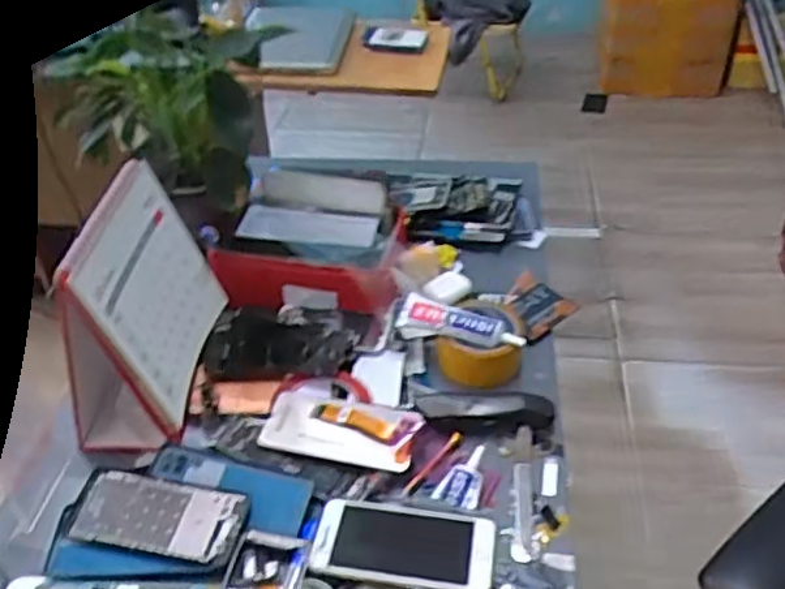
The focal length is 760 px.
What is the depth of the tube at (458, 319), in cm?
85.7
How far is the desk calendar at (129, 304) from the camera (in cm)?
80.2
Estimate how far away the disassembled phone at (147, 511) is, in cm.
70.4
